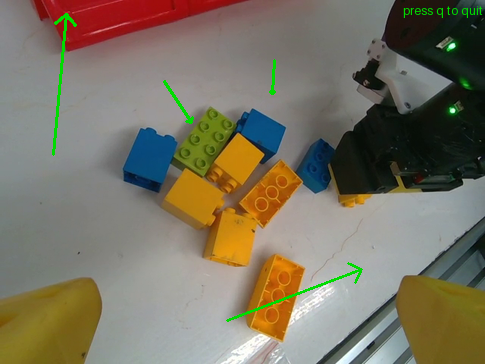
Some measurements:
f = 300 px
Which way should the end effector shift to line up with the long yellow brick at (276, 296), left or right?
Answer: Right
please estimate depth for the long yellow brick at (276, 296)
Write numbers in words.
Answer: Ten inches
